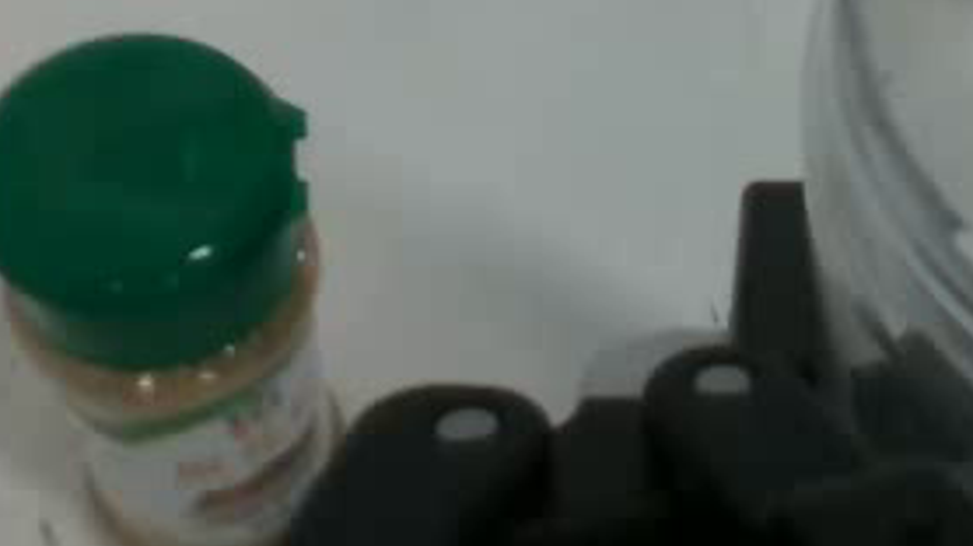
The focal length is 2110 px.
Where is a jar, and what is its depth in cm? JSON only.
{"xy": [131, 180], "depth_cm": 24.5}
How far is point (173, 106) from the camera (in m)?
0.25
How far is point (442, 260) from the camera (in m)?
0.35
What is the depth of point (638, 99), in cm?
37.5
